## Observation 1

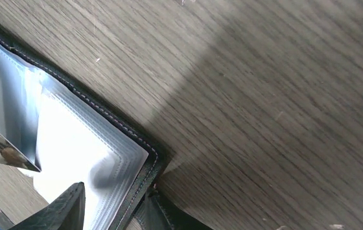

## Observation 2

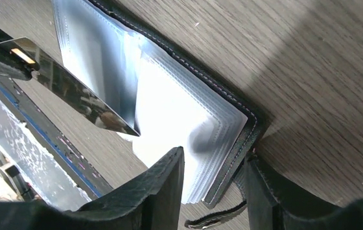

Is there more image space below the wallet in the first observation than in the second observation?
No
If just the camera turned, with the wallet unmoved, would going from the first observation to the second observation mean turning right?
No
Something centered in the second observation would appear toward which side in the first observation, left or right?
Left
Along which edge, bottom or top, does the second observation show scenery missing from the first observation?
Bottom
